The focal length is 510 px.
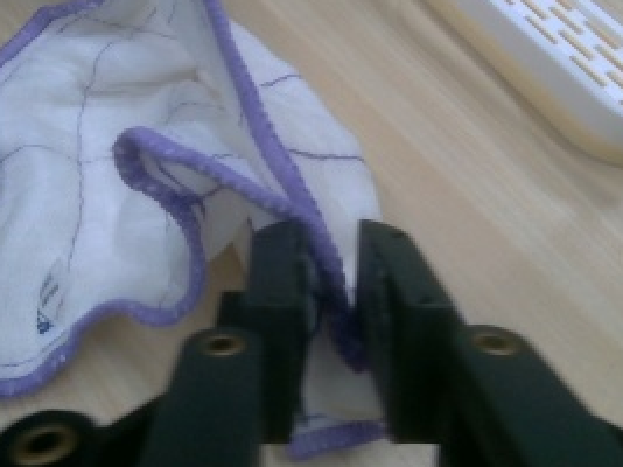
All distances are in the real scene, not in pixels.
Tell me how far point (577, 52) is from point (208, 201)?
20.1cm

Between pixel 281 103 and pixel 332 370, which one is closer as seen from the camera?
pixel 332 370

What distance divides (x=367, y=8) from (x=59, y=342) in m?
0.218

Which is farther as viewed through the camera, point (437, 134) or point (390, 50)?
point (390, 50)

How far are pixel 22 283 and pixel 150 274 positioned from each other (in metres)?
0.041

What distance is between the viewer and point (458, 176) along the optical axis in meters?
0.218

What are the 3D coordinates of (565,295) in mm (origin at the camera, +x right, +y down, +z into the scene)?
(95, 23, 197)

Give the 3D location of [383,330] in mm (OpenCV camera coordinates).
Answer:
(11, 15, 82)

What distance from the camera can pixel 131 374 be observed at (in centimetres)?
16.0

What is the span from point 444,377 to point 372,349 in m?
0.016

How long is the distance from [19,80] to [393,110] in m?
0.159

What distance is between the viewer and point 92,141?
0.191 meters

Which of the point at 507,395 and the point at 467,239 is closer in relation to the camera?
the point at 507,395

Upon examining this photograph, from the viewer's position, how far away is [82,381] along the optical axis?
15.7 cm

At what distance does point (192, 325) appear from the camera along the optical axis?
0.559ft

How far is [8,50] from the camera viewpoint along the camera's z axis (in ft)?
0.671

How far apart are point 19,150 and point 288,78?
0.105 meters

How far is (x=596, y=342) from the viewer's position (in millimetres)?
189

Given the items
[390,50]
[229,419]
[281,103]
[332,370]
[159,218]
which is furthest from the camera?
[390,50]

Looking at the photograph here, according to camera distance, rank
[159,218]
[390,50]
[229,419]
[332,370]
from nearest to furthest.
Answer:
[229,419] < [332,370] < [159,218] < [390,50]

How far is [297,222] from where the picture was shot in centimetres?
10.8

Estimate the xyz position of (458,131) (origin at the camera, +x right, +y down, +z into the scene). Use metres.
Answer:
(0.065, -0.046, 0.231)

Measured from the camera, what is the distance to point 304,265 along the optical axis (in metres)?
0.095
